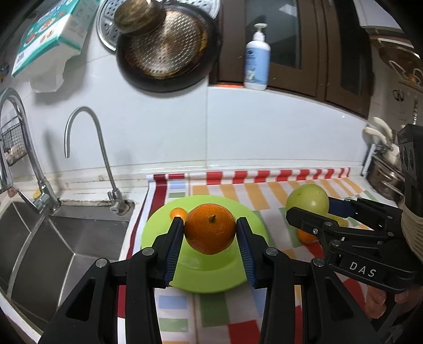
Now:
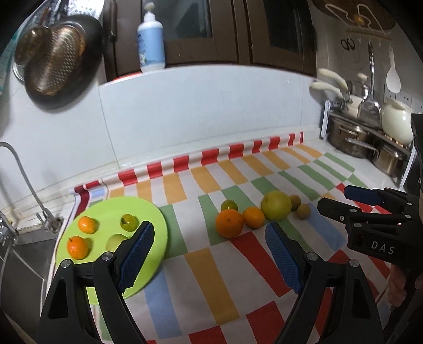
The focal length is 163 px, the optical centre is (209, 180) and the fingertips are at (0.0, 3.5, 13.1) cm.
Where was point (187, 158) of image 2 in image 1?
[268, 172]
